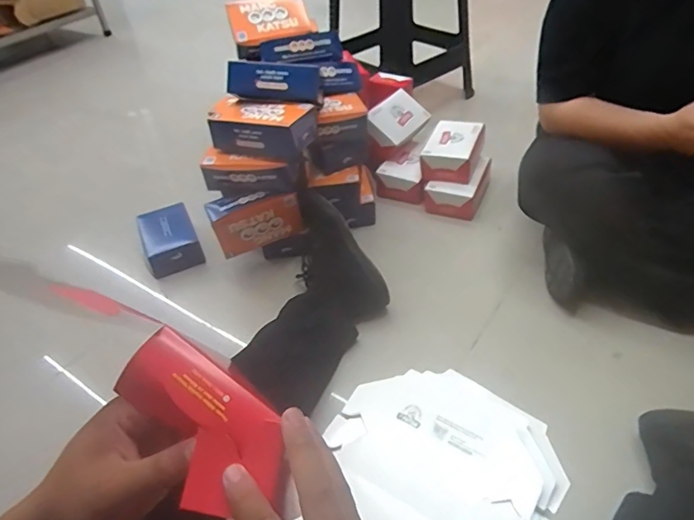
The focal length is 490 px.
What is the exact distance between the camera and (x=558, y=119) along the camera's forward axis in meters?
0.880

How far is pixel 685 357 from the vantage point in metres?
0.792

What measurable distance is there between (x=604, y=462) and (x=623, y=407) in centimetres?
10.2

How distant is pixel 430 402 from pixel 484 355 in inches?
6.18

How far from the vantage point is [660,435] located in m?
0.648

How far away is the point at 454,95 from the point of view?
5.061 feet

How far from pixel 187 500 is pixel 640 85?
95.3 cm

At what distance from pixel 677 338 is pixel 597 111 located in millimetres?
404

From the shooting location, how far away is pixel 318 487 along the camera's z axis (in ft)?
0.933

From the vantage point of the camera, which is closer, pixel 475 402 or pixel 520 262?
pixel 475 402

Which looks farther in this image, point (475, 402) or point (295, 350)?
point (295, 350)

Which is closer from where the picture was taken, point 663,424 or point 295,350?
point 663,424

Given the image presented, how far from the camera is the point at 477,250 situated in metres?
1.033

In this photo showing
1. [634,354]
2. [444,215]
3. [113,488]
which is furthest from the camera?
[444,215]

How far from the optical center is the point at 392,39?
1664 mm

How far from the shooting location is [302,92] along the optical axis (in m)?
0.939

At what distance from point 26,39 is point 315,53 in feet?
5.337

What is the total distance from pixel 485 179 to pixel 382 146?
252 mm

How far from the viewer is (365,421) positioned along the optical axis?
73.8cm

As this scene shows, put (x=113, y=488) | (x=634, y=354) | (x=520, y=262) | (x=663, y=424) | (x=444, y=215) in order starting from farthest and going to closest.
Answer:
(x=444, y=215) > (x=520, y=262) > (x=634, y=354) > (x=663, y=424) > (x=113, y=488)

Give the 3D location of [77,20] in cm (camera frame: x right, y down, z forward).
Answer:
(-113.3, -100.8, 206.6)

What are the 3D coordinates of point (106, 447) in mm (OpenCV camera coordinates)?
(-157, 123, 322)

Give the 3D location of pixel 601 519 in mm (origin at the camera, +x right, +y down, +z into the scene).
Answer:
(314, 320, 607)
